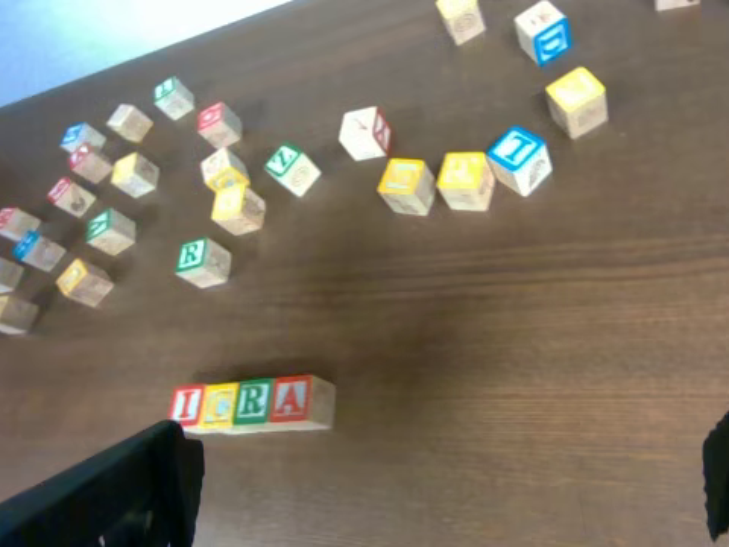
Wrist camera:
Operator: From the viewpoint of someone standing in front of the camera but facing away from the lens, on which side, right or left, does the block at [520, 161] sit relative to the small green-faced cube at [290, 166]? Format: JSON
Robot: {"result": "right"}
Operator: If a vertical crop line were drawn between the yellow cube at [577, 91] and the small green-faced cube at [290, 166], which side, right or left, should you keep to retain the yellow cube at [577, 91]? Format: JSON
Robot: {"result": "right"}
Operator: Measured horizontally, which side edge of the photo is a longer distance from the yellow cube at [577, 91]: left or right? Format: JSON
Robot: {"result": "left"}
